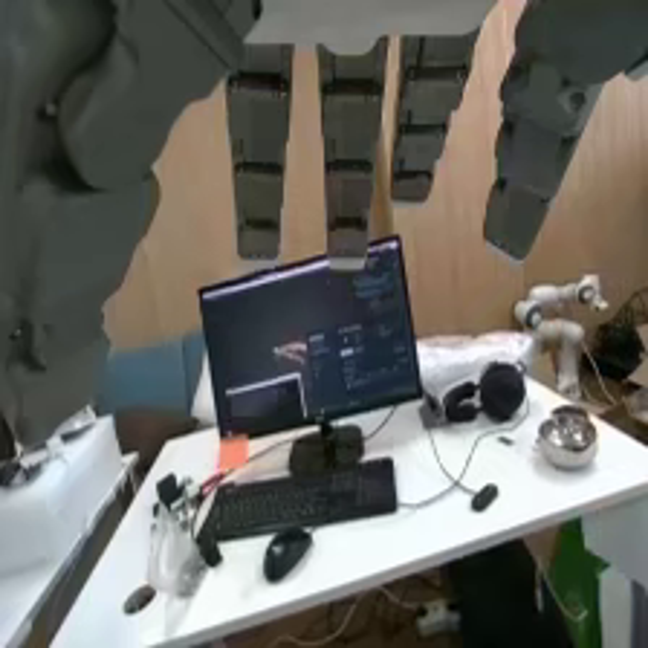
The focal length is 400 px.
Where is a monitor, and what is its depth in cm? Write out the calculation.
Position in the image: (308, 342)
Endpoints: (208, 360), (411, 328)
Size in the image = √((411 - 208)² + (360 - 328)²) = 206 px
Actual size ≈ 53.4 cm
Distance from the camera = focal length · actual size / size in the image = 400 · 53.4 / 206 = 103.7 cm
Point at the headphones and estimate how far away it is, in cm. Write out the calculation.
Position in the image: (501, 391)
Endpoints: (449, 391), (525, 391)
Size in the image = 525 - 449 = 76 px
Actual size ≈ 19.0 cm
Distance from the camera = focal length · actual size / size in the image = 400 · 19.0 / 76 = 100.0 cm
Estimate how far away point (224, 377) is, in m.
1.04
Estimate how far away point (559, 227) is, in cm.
269.1
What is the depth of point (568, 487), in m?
0.76
